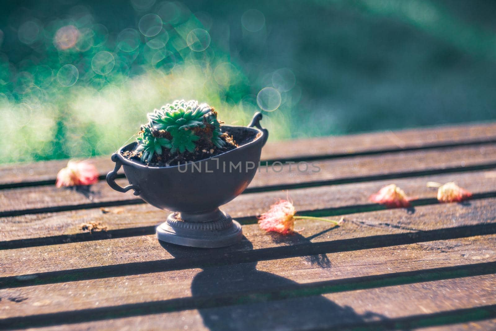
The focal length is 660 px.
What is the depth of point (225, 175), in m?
0.630
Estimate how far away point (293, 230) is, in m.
0.698
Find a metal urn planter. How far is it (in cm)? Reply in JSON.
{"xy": [197, 188], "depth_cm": 62.6}
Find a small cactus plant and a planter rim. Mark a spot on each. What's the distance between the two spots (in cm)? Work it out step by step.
Small cactus plant: at (181, 130), depth ≈ 62.6 cm
Planter rim: at (170, 167), depth ≈ 61.0 cm
Offset across the image ≈ 3.5 cm
Depth offset = 62.6 − 61.0 = 1.6 cm
Distance = √(offset across the image² + depth offset²) = √(3.5² + 1.6²) = 3.8 cm
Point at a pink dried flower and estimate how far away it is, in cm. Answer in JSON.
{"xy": [284, 218], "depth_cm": 69.1}
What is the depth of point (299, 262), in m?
0.640
